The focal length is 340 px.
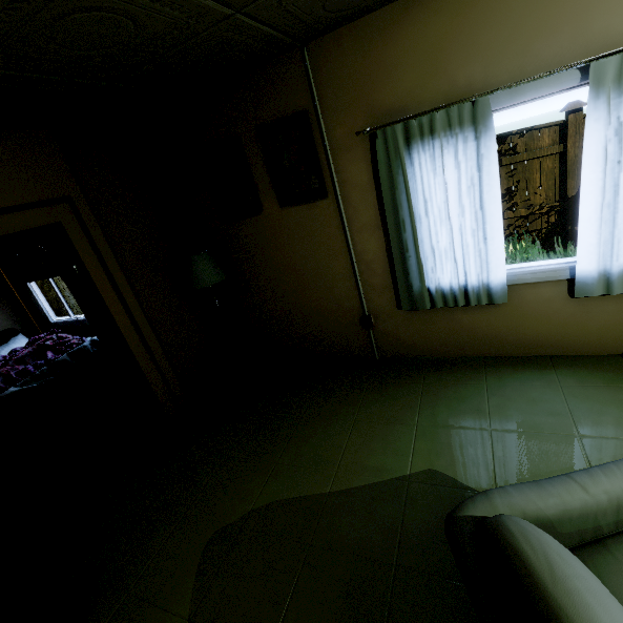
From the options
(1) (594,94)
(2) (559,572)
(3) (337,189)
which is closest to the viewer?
(2) (559,572)

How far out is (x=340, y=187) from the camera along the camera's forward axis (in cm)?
285

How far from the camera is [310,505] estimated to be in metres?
2.23

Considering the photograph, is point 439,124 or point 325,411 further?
point 325,411

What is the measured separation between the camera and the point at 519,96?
7.01 ft

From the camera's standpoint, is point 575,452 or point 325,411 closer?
point 575,452

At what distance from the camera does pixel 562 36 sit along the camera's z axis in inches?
76.6

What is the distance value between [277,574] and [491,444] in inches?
60.6

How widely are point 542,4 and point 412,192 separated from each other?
125cm

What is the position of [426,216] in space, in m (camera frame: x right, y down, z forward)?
(0.92, -0.76, 2.65)

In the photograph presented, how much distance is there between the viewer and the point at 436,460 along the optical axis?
2266 mm

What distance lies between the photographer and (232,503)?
7.92ft

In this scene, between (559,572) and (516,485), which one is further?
(516,485)

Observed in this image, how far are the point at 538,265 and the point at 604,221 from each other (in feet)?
1.59

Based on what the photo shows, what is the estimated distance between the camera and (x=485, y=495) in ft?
4.03

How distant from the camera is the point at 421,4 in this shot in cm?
211

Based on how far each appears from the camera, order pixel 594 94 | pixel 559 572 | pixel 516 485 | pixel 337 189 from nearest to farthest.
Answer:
pixel 559 572 → pixel 516 485 → pixel 594 94 → pixel 337 189

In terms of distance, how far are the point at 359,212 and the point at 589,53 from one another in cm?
170

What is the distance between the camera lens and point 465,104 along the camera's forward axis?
2.23 m

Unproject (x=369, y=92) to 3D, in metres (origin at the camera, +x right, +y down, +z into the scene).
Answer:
(0.43, -1.63, 2.45)

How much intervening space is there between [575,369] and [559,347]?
8.7 inches

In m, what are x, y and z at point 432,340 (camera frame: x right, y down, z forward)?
(1.16, 0.28, 3.21)

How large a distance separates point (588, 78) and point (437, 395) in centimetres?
236
